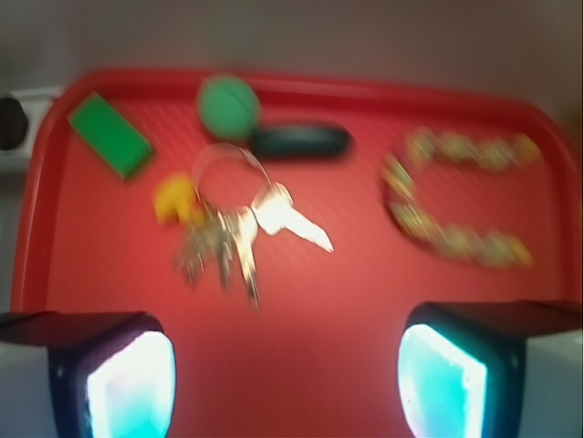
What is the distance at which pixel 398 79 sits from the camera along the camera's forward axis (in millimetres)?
226

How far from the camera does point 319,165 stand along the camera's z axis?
0.22m

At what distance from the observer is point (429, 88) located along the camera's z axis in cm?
22.4

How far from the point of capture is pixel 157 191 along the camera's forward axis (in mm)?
211

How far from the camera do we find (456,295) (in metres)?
0.21

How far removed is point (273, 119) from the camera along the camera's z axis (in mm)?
226

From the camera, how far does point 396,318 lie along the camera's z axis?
0.669 ft

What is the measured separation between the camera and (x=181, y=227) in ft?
0.68

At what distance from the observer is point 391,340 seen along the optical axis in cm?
20.1
